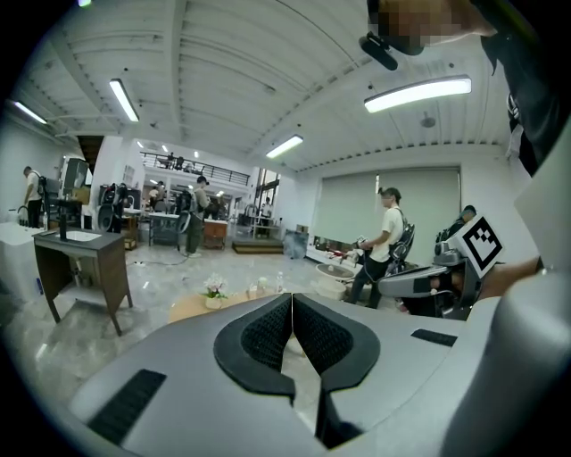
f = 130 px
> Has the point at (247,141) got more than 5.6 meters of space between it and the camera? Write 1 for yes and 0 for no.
0
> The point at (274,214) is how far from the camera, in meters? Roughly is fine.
5.5
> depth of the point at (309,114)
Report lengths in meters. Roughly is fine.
1.8
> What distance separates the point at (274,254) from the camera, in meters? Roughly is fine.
3.8
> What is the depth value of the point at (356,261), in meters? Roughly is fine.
2.7
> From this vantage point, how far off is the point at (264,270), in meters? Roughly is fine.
2.6
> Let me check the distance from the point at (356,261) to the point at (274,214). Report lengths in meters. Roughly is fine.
3.7
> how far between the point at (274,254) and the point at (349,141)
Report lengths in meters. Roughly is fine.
3.3
